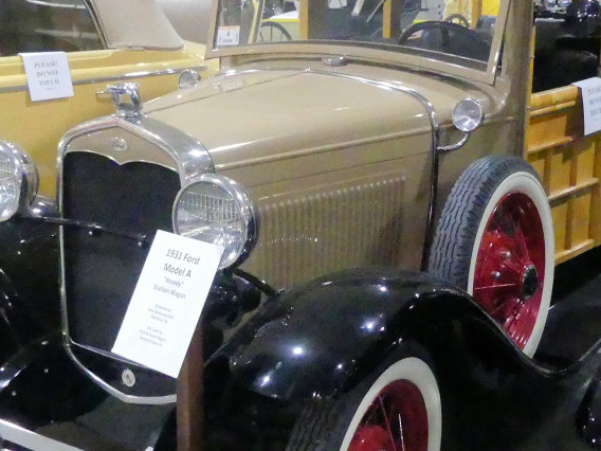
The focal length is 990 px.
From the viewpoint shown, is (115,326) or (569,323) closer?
(115,326)

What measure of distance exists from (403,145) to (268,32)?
97 centimetres

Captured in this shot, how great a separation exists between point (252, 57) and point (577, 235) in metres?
1.49

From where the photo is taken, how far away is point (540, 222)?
333 centimetres

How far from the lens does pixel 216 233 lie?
229cm

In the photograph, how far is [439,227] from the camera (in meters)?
2.96

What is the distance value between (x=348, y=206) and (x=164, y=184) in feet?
2.11

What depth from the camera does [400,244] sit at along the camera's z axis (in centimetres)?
324

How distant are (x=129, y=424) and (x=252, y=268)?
0.57 metres

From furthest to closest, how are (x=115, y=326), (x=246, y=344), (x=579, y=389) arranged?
1. (x=579, y=389)
2. (x=115, y=326)
3. (x=246, y=344)

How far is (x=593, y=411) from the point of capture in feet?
6.38

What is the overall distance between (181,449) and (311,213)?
90 cm

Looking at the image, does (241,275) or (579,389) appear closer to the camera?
(241,275)

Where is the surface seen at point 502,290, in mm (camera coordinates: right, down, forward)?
(677, 219, 3310)

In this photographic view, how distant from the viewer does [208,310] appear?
8.20 ft

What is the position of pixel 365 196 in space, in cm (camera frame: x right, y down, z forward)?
(20, -9, 307)

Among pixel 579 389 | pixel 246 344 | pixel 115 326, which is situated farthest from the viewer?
pixel 579 389

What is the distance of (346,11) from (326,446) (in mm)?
1925

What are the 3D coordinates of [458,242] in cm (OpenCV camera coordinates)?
(46, 5, 289)

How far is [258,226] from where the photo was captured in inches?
91.8

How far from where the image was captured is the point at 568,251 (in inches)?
154

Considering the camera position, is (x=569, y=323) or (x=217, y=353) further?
(x=569, y=323)

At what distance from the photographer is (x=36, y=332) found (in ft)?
10.1
